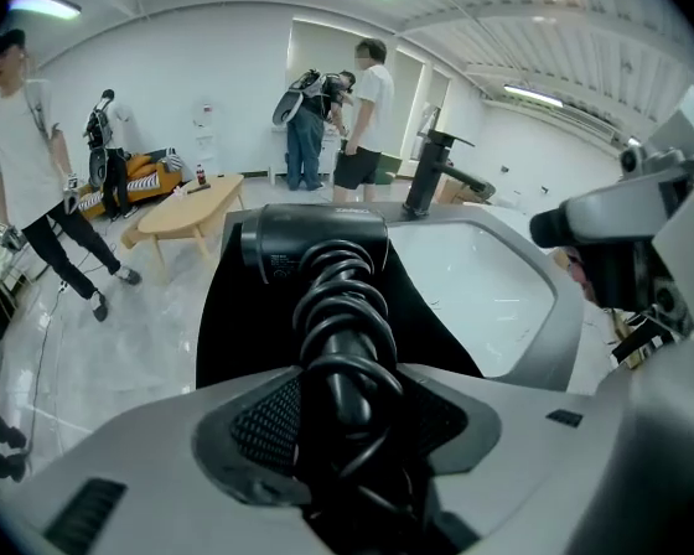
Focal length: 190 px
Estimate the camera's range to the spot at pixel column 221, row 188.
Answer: ~114.1 cm
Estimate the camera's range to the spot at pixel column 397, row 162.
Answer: ~314.7 cm
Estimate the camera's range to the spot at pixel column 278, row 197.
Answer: ~223.8 cm
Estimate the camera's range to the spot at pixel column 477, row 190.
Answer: ~28.3 cm
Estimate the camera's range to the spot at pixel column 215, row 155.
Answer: ~203.0 cm
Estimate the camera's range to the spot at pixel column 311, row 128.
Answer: ~191.1 cm
